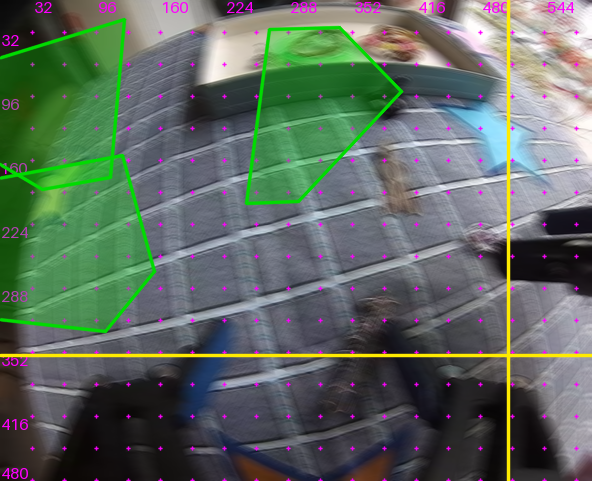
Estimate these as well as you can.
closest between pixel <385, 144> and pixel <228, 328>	pixel <228, 328>
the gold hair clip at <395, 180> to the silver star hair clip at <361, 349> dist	0.102 m
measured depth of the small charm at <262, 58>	0.204 m
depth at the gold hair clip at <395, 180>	0.145 m
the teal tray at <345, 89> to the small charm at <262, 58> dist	0.102 m
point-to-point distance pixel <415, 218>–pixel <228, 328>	0.119 m
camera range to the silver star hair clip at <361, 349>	0.112 m
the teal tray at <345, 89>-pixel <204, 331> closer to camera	pixel <204, 331>
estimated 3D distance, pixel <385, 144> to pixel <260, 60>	0.160 m
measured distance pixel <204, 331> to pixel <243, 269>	0.040 m
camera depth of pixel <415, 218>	0.138 m
